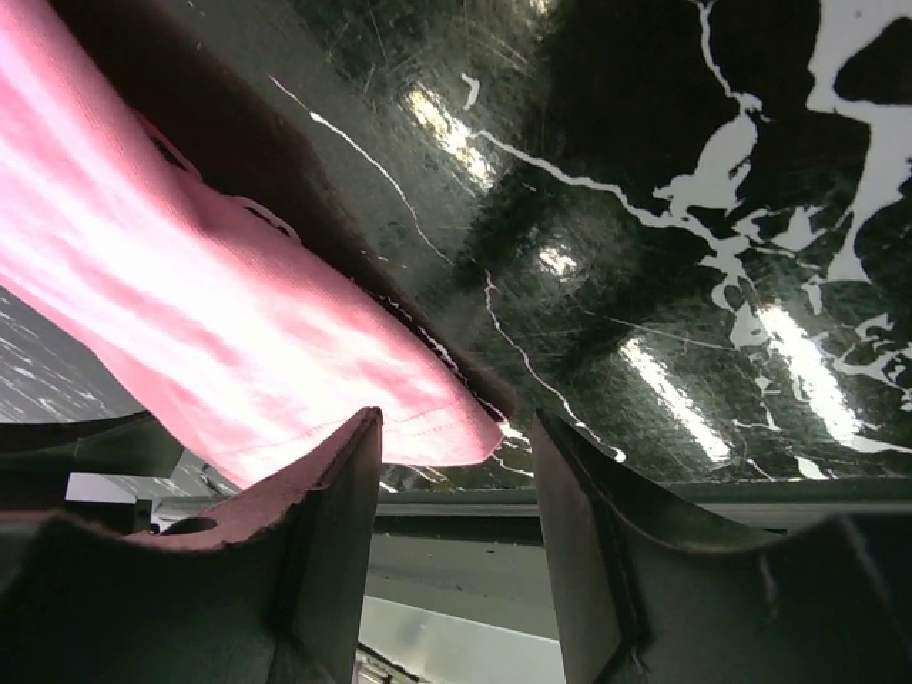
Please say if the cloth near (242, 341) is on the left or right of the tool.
left
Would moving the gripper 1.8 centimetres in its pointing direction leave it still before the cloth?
yes
